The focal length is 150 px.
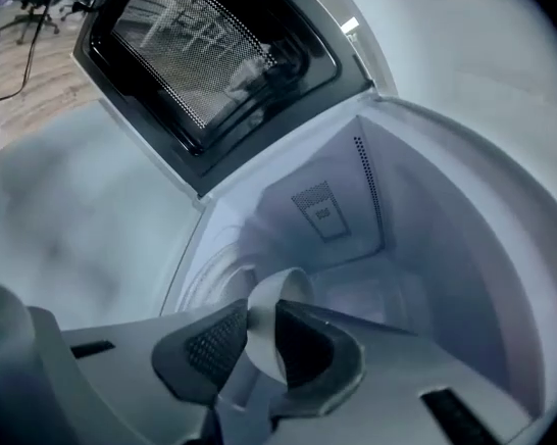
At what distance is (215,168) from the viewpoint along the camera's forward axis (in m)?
0.175

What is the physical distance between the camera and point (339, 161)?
0.489ft

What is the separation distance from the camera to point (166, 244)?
0.482 feet

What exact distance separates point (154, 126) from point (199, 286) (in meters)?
0.194

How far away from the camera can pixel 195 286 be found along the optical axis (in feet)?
0.392

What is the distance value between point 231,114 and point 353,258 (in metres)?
0.303

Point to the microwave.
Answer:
[429,234]

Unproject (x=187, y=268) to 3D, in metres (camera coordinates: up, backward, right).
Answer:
(-0.043, -0.124, -0.084)

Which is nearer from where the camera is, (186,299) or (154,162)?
(186,299)

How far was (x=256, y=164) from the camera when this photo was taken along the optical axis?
0.165 meters

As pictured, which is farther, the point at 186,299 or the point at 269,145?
the point at 269,145

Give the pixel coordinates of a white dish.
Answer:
(272, 295)

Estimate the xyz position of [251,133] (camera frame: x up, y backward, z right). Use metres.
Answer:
(0.093, -0.146, -0.027)

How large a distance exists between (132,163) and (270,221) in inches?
7.86

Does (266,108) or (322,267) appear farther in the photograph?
(322,267)

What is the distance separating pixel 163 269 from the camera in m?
0.134

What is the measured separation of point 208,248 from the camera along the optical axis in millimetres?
145

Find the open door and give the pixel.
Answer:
(207, 51)

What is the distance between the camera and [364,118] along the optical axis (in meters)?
0.109

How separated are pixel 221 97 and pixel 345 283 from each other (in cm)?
34.1
